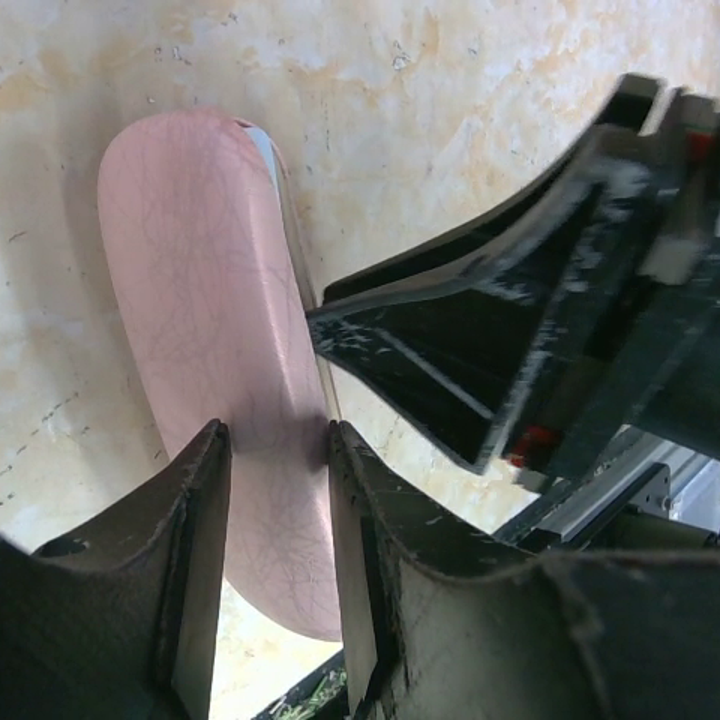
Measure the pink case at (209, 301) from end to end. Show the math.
True size ≈ 13.8 cm
Endpoints: (167, 114), (283, 625)
Size in pixels = √((283 − 167)² + (625 − 114)²) = 524 px
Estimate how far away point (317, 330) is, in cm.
19.9
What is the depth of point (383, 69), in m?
0.253
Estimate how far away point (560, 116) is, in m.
0.351
